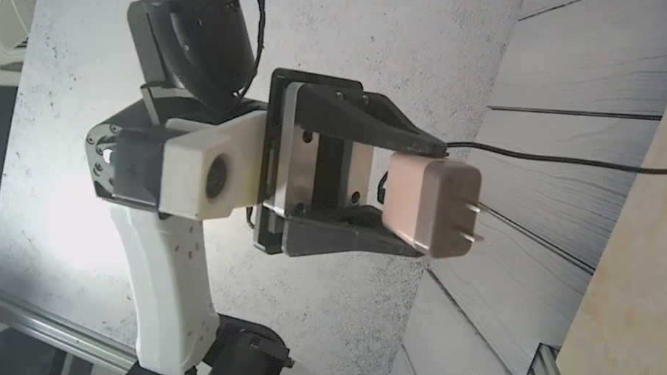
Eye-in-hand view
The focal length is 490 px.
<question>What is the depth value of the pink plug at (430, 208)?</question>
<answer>0.206 metres.</answer>
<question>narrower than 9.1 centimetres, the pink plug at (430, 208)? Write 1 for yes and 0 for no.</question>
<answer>1</answer>
